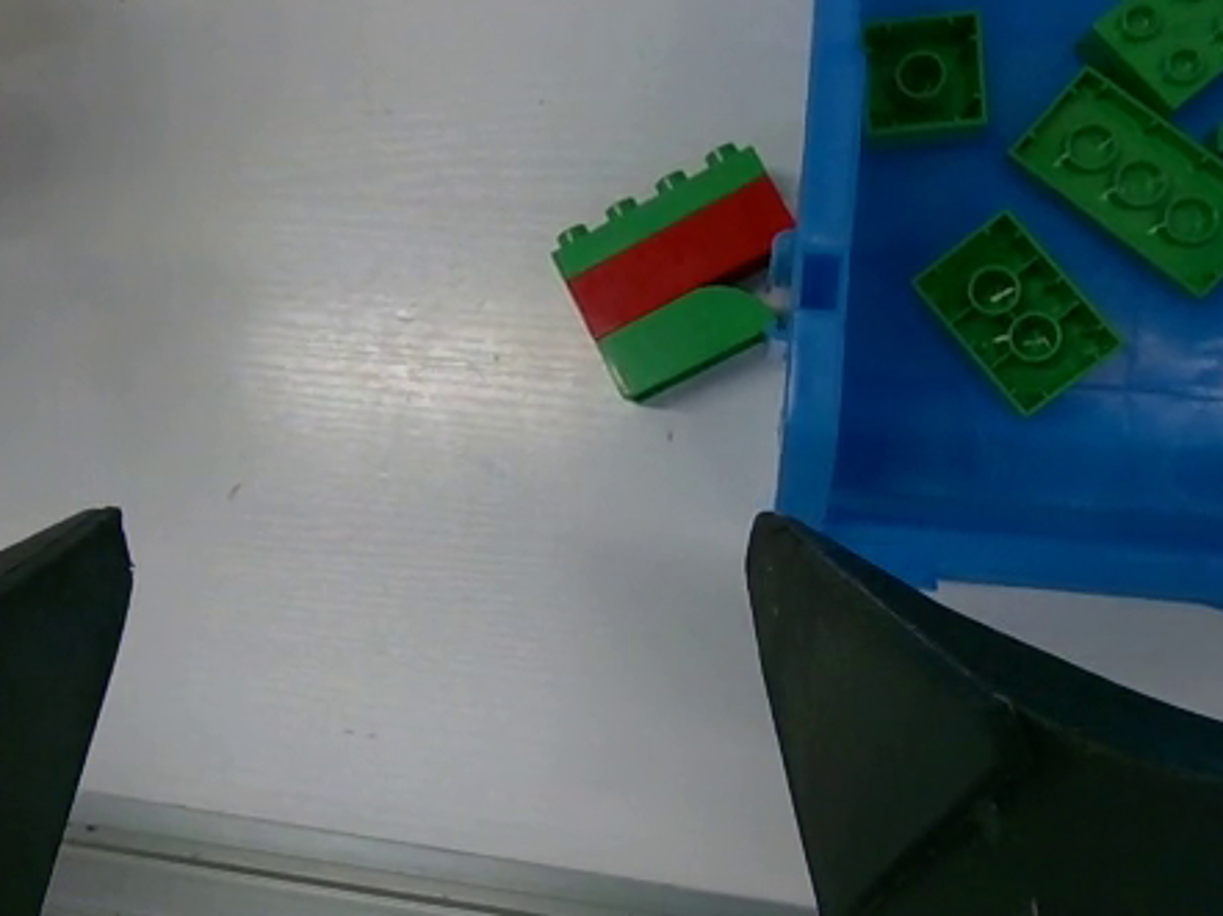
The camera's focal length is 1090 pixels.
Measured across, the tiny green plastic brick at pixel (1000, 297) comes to 3 centimetres.
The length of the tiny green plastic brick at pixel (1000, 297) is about 5 centimetres.
